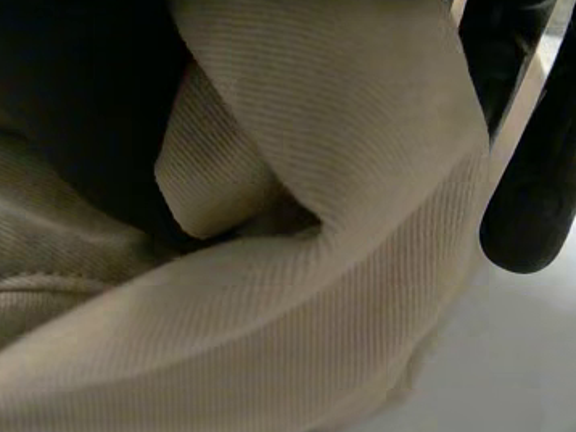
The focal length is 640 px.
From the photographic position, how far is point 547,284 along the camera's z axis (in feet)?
0.540

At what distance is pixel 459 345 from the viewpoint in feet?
0.463

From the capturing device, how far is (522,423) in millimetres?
121

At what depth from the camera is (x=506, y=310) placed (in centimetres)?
15.4

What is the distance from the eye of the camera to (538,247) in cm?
11.6

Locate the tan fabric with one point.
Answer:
(303,340)
